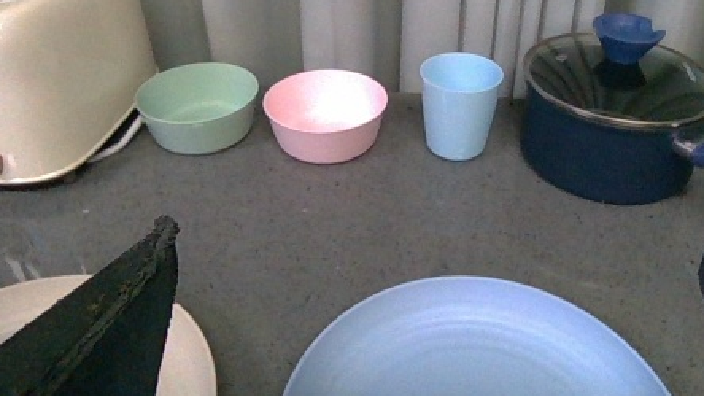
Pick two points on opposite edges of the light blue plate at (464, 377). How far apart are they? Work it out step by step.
Real span ≈ 21.3 cm
Opposite edges: (291, 378), (658, 378)
Span in the image = 658 - 291 = 367 px
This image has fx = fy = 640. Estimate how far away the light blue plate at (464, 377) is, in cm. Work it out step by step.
Distance = focal length · real span / span in the image = 640 · 21.3 / 367 = 37.1 cm
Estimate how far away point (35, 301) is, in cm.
41.6
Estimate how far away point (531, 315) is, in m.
0.42
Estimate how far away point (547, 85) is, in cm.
54.7
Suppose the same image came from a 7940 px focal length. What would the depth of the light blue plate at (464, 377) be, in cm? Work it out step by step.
Distance = focal length · real span / span in the image = 7940 · 21.3 / 367 = 460.8 cm
